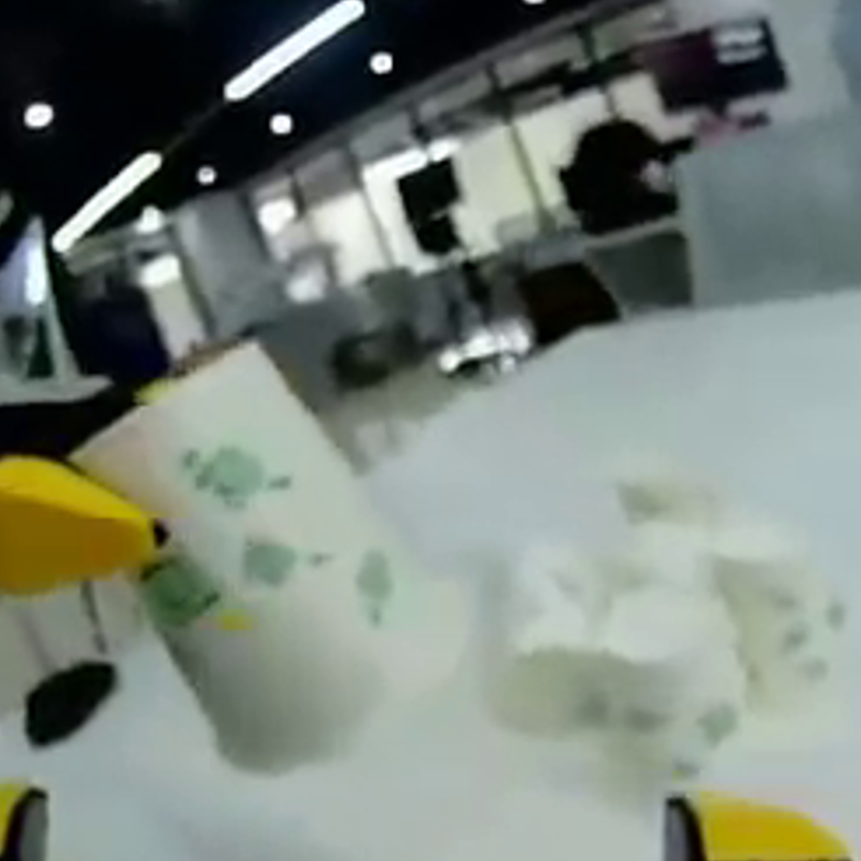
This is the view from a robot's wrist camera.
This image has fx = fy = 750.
Compute the depth of the paper cup at (295, 617) in camera coordinates.
A) 15 centimetres
B) 9 centimetres
A) 15 centimetres
What gripper opening do I need for the paper cup at (295, 617)?
A) 3 centimetres
B) 10 centimetres
C) 5 centimetres
C) 5 centimetres
How long is the paper cup at (295, 617) please?
A) 8 centimetres
B) 17 centimetres
A) 8 centimetres
